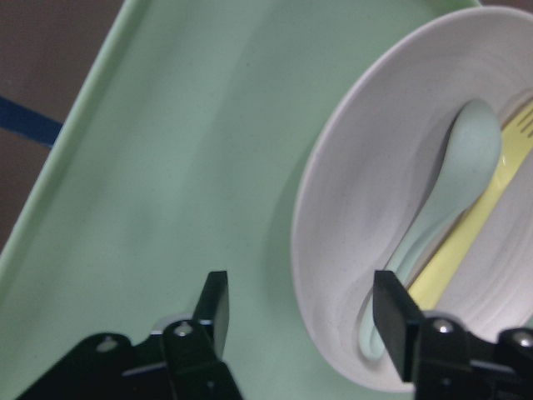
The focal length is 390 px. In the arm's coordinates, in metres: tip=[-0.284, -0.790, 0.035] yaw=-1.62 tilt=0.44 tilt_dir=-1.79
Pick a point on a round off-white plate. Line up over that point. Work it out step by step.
Round off-white plate: at (375, 162)
Where the gripper would land: (272, 264)
Gap right in the image ≈ 0.055 m
Gap up in the image ≈ 0.046 m
Image right, in the arm's axes = (cos(yaw), sin(yaw)) = (cos(-1.62), sin(-1.62)) = (-0.049, -0.999)
Image up, in the arm's axes = (-sin(yaw), cos(yaw)) = (0.999, -0.049)
Move = gap right * image right + gap up * image up = 0.055 * (-0.049, -0.999) + 0.046 * (0.999, -0.049) = (0.043, -0.057) m
Goal = tip + move = (-0.284, -0.790) + (0.043, -0.057) = (-0.241, -0.847) m
Length of the move = sqrt(0.043^2 + (-0.057)^2) = 0.071 m
Lined up before moving (within 0.02 m)? 0.071 >= 0.02, so no
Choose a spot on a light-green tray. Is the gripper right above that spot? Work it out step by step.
Light-green tray: at (167, 185)
Where the gripper would land: (272, 264)
Gap right in the image ≈ -0.044 m
Gap up in the image ≈ 0.044 m
Image right, in the arm's axes = (cos(yaw), sin(yaw)) = (cos(-1.62), sin(-1.62)) = (-0.049, -0.999)
Image up, in the arm's axes = (-sin(yaw), cos(yaw)) = (0.999, -0.049)
Move = gap right * image right + gap up * image up = -0.044 * (-0.049, -0.999) + 0.044 * (0.999, -0.049) = (0.046, 0.042) m
Goal = tip + move = (-0.284, -0.790) + (0.046, 0.042) = (-0.238, -0.748) m
Length of the move = sqrt(0.046^2 + 0.042^2) = 0.062 m
Lined up (within 0.02 m)? 0.062 >= 0.02, so no
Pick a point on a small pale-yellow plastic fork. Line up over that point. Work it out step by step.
Small pale-yellow plastic fork: at (431, 281)
Where the gripper would land: (272, 264)
Gap right in the image ≈ 0.092 m
Gap up in the image ≈ -0.024 m
Image right, in the arm's axes = (cos(yaw), sin(yaw)) = (cos(-1.62), sin(-1.62)) = (-0.049, -0.999)
Image up, in the arm's axes = (-sin(yaw), cos(yaw)) = (0.999, -0.049)
Move = gap right * image right + gap up * image up = 0.092 * (-0.049, -0.999) + (-0.024) * (0.999, -0.049) = (-0.028, -0.091) m
Goal = tip + move = (-0.284, -0.790) + (-0.028, -0.091) = (-0.312, -0.881) m
Length of the move = sqrt((-0.028)^2 + (-0.091)^2) = 0.095 m
Lined up before moving (within 0.02 m)? 0.095 >= 0.02, so no
